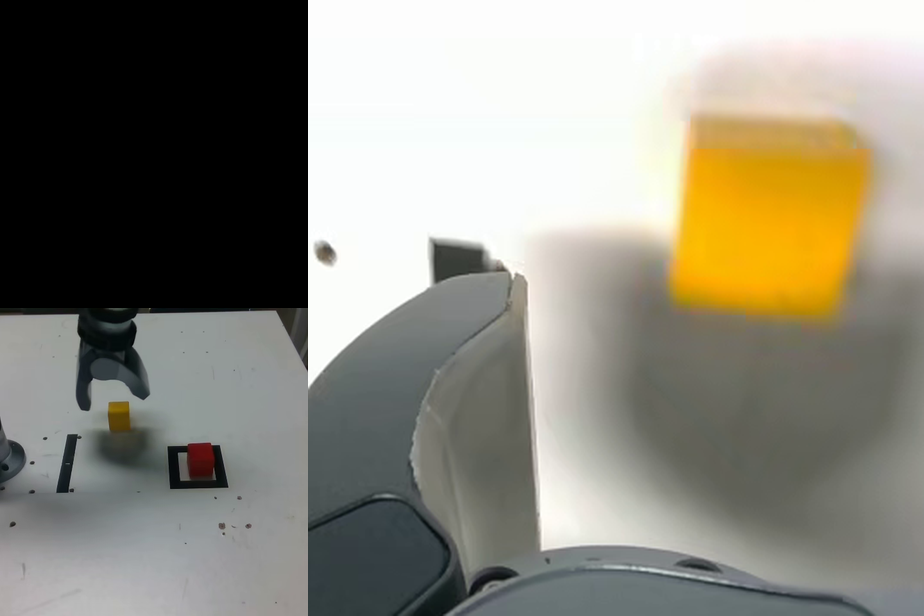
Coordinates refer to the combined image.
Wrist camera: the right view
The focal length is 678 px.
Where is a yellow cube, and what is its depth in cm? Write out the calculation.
Pixel: (772, 215)
Edges: (679, 203), (860, 222)
Size in the image = √((860 − 679)² + (222 − 203)²) = 182 px
Real size ≈ 4.1 cm
Depth = focal length × real size / size in the image = 678 × 4.1 / 182 = 15.3 cm
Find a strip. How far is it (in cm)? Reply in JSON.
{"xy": [460, 254], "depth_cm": 22.6}
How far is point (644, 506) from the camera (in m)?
0.26
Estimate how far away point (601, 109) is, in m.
0.19
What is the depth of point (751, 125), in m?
0.18
